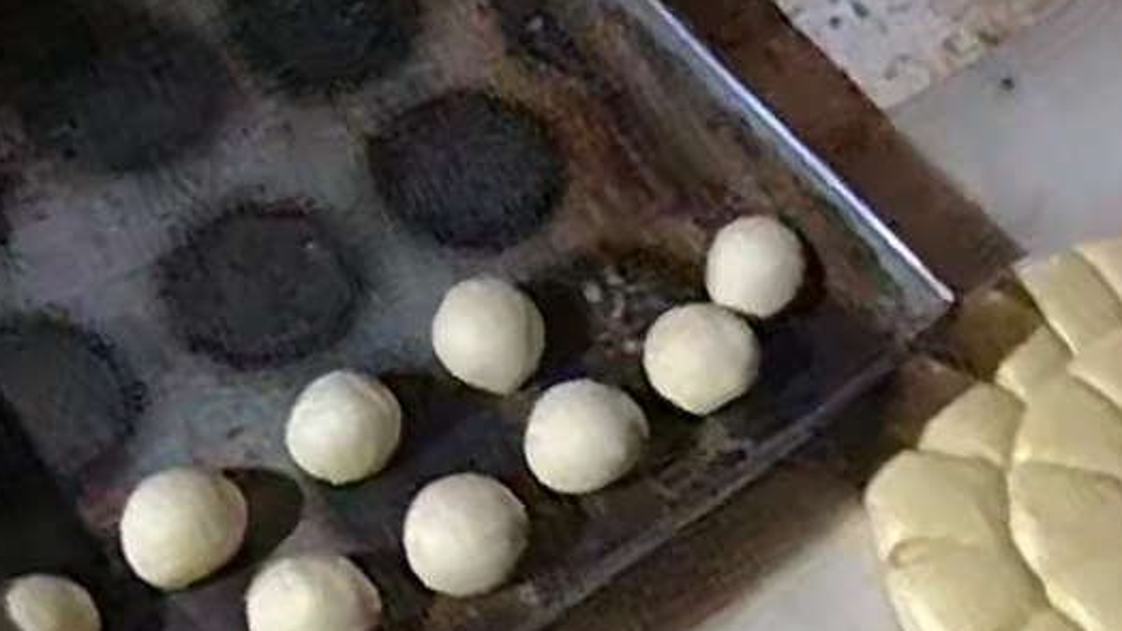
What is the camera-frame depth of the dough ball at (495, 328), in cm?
61.7
